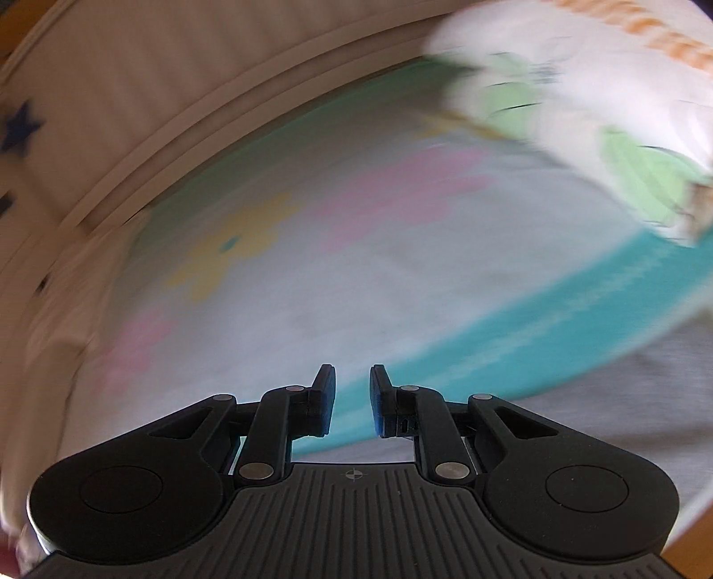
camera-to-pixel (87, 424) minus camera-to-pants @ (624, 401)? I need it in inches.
11.1 in
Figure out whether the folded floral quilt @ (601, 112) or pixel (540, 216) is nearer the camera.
the folded floral quilt @ (601, 112)
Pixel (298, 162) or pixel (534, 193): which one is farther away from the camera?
pixel (298, 162)
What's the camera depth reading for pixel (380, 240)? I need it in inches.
17.7 in
